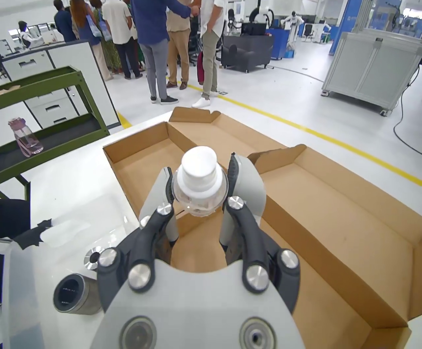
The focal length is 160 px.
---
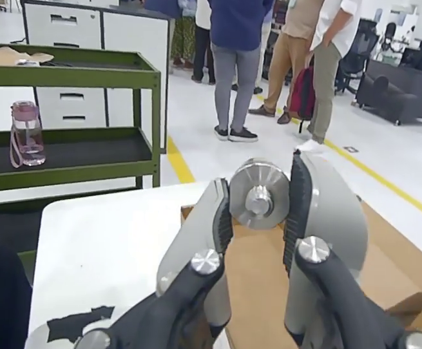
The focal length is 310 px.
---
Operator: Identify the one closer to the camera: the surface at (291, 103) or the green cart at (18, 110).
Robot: green cart at (18, 110)
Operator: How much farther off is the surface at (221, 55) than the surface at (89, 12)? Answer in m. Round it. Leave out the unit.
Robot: 0.55
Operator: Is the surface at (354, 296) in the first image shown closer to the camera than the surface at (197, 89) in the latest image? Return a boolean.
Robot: True
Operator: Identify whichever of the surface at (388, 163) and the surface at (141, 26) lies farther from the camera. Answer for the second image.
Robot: surface at (388, 163)
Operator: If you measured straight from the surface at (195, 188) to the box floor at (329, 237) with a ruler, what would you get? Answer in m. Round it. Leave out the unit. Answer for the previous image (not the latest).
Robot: 0.28
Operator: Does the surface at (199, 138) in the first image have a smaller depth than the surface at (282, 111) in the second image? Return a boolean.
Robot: True
